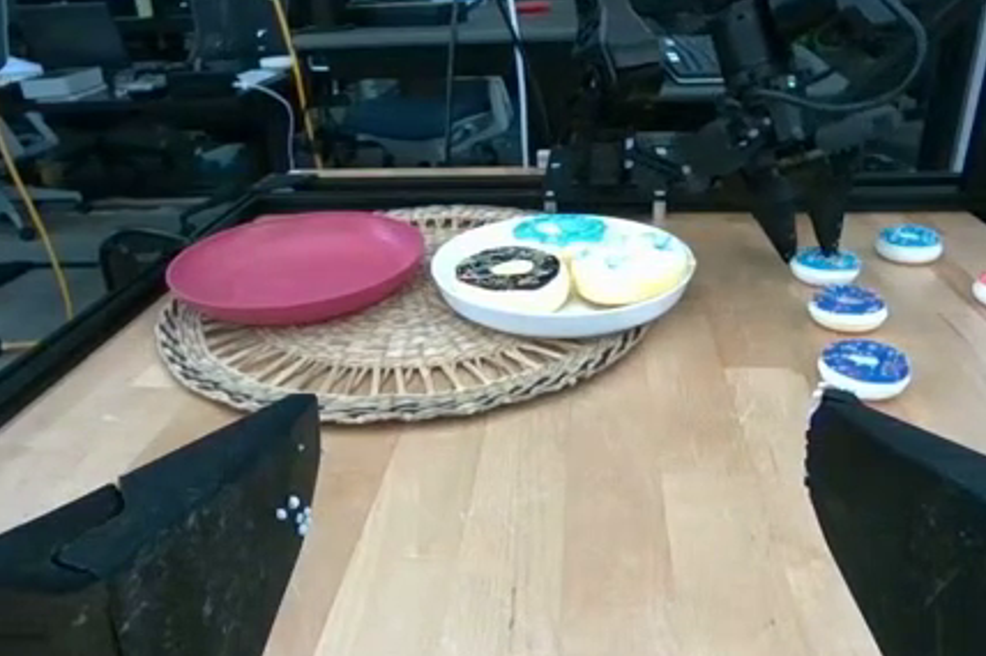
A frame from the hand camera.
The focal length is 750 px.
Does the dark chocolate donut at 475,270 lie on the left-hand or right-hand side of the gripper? The answer is left.
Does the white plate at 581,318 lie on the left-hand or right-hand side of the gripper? The answer is right.
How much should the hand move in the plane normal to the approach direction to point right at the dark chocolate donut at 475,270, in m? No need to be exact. It's 0.03 metres to the left and 0.11 metres down.
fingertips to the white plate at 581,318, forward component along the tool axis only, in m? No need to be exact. 0.35 metres or so.
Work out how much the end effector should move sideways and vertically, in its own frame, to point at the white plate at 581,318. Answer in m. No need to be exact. The in-plane displacement from the gripper axis to the white plate at 581,318 amounts to 0.04 metres to the right and 0.12 metres down.
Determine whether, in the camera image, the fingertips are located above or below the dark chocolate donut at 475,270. In the camera image, the fingertips are below the dark chocolate donut at 475,270.
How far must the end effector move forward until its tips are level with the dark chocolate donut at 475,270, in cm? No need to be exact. 41 centimetres along the approach axis.
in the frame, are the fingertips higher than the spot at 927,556 Yes.
